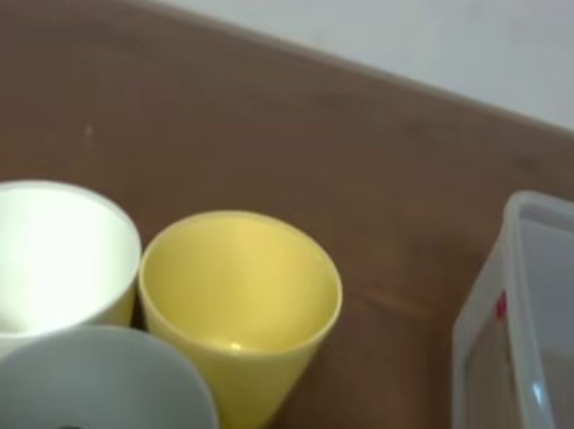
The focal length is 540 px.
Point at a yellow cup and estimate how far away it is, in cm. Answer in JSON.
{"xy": [240, 279], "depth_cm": 25.5}
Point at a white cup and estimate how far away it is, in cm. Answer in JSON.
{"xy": [17, 262], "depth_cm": 22.7}
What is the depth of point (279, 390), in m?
0.227
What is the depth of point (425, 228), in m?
0.407
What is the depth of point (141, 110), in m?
0.419
